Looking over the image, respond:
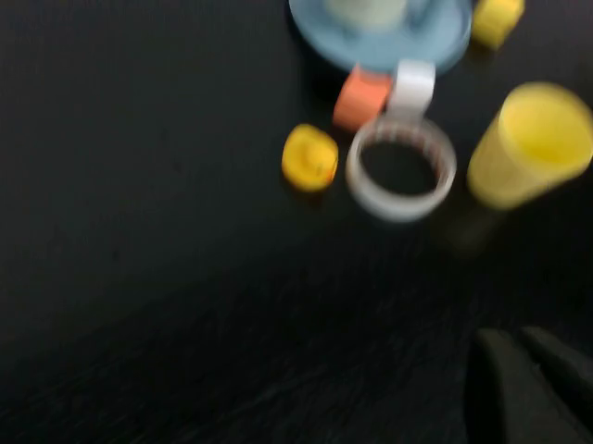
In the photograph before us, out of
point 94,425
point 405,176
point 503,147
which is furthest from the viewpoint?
point 405,176

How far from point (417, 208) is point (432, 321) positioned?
0.096 metres

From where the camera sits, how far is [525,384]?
9.0 cm

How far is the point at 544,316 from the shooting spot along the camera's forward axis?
0.458 m

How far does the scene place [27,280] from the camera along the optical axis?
403 millimetres

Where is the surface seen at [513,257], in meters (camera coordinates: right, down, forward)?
(0.181, 0.026, 0.479)

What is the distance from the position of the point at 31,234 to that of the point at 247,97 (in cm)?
21.4

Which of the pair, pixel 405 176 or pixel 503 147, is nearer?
pixel 503 147

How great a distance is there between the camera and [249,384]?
39.7 centimetres

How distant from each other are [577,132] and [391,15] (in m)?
0.206

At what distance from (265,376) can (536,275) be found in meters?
0.243

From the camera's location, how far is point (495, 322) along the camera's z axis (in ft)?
1.472

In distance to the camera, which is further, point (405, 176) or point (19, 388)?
point (405, 176)

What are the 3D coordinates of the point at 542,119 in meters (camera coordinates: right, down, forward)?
(0.196, -0.087, 0.456)

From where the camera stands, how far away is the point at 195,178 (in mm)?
461

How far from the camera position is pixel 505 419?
84mm

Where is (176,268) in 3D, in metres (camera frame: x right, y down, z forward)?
(-0.092, 0.031, 0.424)

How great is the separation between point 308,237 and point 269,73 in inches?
6.68

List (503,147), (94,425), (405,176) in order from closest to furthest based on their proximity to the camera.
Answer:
(94,425) < (503,147) < (405,176)

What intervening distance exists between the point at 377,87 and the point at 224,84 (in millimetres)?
137

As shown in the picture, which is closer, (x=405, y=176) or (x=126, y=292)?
(x=126, y=292)

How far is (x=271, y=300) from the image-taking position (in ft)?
1.398

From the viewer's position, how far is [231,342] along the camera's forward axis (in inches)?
16.04
